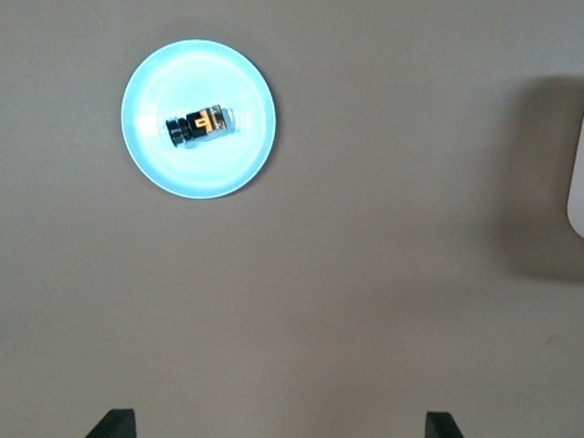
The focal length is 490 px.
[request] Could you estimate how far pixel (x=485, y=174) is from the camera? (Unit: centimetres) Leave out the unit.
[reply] 61.3
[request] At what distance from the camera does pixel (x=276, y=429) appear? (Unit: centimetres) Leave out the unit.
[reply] 66.5
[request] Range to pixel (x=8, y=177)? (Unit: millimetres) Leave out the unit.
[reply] 638
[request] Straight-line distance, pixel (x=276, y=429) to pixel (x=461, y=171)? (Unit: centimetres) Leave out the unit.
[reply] 42.7
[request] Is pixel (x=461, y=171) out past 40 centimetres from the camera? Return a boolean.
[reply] True
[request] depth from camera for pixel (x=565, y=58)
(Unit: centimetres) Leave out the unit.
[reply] 59.2
